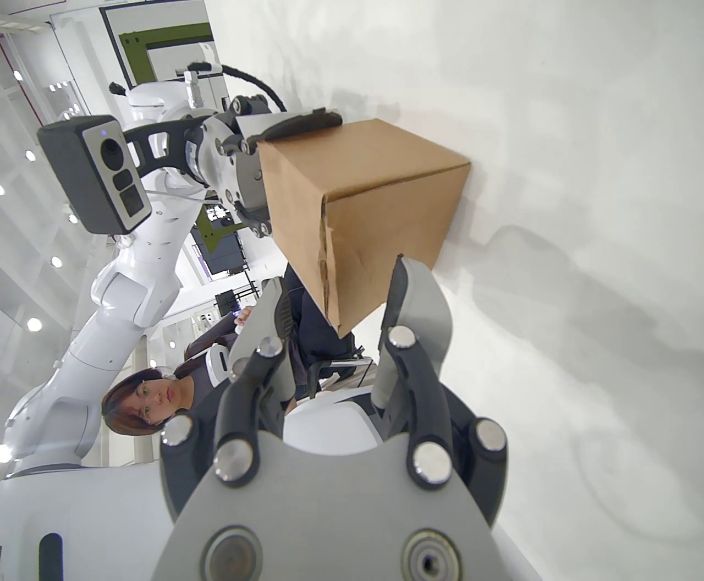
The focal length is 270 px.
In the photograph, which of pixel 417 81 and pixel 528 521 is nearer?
pixel 417 81

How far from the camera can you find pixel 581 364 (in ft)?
0.367

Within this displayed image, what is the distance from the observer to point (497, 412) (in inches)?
7.11

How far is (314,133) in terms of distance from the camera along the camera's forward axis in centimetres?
14.6

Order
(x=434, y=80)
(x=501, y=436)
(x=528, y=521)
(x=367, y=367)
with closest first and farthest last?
1. (x=501, y=436)
2. (x=434, y=80)
3. (x=528, y=521)
4. (x=367, y=367)

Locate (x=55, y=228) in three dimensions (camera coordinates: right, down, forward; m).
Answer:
(-5.905, -0.969, 4.993)

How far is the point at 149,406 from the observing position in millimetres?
792

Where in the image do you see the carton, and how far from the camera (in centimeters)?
(363, 181), 10.6 centimeters

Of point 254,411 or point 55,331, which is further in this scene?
point 55,331

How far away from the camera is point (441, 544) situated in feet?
0.142

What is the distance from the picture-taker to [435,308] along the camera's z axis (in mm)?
91

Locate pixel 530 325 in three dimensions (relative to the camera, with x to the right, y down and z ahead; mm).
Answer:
(98, 26, 130)

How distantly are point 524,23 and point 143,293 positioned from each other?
508mm

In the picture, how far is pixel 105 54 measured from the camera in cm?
459.6

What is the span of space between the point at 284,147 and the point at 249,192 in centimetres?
8.2

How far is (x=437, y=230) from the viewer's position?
0.149 metres

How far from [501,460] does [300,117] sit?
0.163 m

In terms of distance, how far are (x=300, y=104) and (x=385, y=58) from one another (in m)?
0.141
